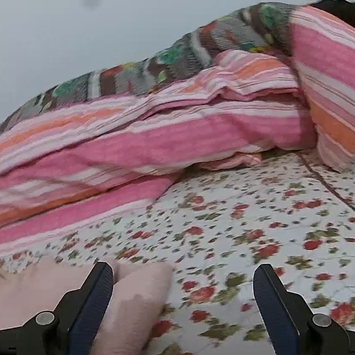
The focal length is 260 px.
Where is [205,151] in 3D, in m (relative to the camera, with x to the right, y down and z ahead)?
(0.050, -0.047, 0.461)

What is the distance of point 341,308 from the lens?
0.140 metres

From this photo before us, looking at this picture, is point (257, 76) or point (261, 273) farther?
point (257, 76)

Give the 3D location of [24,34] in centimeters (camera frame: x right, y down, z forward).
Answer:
(-47.6, -45.9, 62.6)

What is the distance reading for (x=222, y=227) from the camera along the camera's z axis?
1.025 ft

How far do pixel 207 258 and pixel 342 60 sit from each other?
0.357 m

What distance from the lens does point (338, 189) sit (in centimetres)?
32.2

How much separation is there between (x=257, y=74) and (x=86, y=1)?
560 mm

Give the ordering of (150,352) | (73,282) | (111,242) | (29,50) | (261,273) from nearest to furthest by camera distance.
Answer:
(261,273)
(150,352)
(73,282)
(111,242)
(29,50)

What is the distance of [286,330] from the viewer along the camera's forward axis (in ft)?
0.224

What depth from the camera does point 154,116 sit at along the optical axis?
1.624 ft

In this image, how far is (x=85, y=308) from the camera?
0.078m

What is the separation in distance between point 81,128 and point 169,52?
28.4 centimetres

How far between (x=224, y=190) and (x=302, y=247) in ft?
0.654

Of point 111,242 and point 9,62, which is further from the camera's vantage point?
point 9,62

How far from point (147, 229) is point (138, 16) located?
61.2 centimetres

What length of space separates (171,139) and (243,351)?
0.371 m

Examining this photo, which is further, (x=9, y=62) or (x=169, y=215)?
(x=9, y=62)

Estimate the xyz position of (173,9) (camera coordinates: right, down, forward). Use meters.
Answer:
(-0.015, -0.493, 0.651)

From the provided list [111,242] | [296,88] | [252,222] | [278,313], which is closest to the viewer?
[278,313]

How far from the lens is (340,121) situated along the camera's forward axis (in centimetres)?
33.6

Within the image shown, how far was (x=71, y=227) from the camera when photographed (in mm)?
437

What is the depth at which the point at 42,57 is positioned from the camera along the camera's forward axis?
25.71 inches
